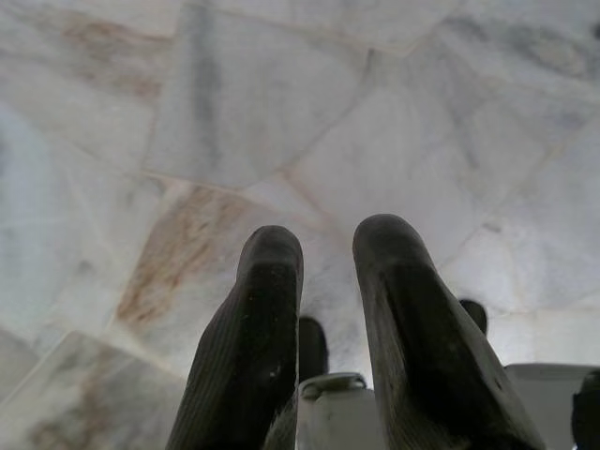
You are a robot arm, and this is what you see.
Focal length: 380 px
The spot at pixel <137, 337> and the spot at pixel <456, 229>: distance? In centimeters, please.
~57.1 cm

how far apart the spot at pixel <459, 257> and the spot at pixel <180, 270>
In centimeters, please.
~48.0 cm

What is the depth value of the spot at pixel <137, 337>? In centimeters, please.
~62.2 cm

Estimate the camera's range to the spot at pixel <575, 79>. In centimeters, please.
~69.9 cm

Can you tell if the spot at pixel <459, 257> is more than 100 cm away from the camera? (yes/no)
no

